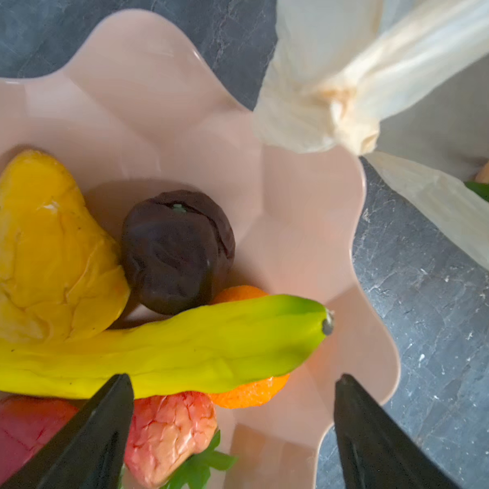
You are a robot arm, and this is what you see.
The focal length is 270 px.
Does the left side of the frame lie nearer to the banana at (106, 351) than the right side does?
Yes
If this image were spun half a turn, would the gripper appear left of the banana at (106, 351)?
Yes
